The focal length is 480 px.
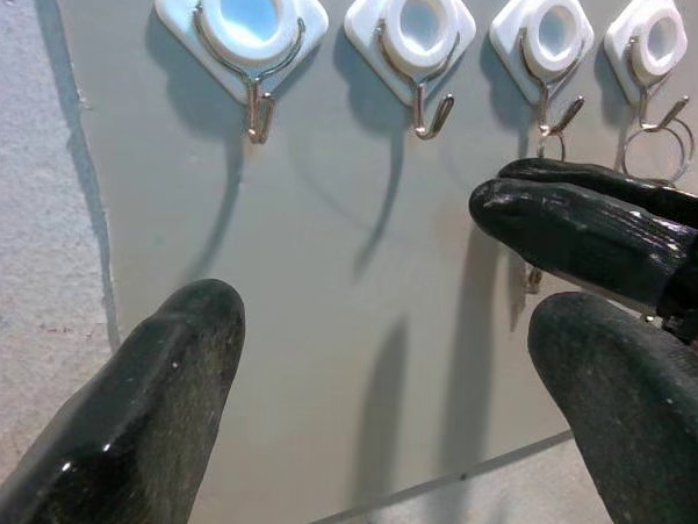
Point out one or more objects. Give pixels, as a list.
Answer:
- bare ring [656,151]

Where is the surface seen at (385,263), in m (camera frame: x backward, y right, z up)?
(-0.189, 0.014, -0.001)

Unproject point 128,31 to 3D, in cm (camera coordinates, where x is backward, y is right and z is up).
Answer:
(-13.9, -6.4, 6.7)

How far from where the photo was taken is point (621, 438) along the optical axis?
0.232ft

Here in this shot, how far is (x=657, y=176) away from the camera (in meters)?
0.238

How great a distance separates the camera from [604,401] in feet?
0.246

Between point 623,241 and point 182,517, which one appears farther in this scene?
point 623,241

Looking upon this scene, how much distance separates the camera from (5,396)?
15.1 cm

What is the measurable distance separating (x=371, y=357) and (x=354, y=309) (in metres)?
0.023

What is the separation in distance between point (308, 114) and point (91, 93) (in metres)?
0.066

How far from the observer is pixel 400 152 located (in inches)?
7.12

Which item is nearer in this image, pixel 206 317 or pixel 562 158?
pixel 206 317

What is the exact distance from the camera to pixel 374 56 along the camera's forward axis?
165 mm

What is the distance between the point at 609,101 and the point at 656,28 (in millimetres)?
35

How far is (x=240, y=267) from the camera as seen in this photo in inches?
6.57

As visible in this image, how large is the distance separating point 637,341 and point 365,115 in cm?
12.6

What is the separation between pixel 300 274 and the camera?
0.577 feet

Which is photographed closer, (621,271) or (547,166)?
(621,271)
